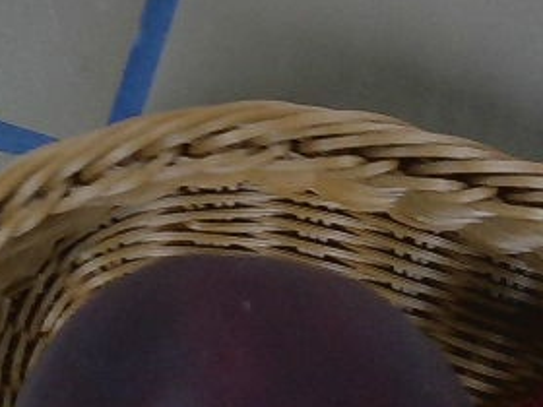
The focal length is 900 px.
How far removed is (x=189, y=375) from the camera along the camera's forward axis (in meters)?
0.133

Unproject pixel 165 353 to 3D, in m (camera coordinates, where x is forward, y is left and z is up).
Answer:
(0.137, 0.016, -0.023)

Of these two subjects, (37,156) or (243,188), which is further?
(243,188)

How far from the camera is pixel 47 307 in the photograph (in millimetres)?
286

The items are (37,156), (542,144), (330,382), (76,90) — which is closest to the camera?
(330,382)

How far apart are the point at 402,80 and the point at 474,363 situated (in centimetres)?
9.5

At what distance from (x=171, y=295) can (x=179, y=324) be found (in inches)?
0.42

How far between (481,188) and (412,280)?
7.3 cm

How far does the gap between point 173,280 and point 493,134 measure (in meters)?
0.172

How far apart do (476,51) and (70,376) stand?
0.195 metres

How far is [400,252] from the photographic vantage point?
0.293 meters

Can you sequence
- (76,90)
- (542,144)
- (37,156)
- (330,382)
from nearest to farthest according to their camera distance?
(330,382)
(37,156)
(76,90)
(542,144)

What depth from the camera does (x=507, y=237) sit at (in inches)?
10.85

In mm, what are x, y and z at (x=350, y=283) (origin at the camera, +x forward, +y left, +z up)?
(169, -14, -15)

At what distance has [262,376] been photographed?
0.133m

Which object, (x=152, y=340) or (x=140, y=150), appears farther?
(x=140, y=150)

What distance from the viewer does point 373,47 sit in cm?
29.0

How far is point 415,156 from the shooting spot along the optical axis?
0.226 m

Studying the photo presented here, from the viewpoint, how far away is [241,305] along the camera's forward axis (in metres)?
0.148

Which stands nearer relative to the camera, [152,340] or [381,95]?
[152,340]

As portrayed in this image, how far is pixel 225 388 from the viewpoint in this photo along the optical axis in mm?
131

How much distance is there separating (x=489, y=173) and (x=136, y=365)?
12.2cm

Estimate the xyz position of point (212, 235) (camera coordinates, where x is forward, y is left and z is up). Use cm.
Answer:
(28.3, 1.9, -1.0)
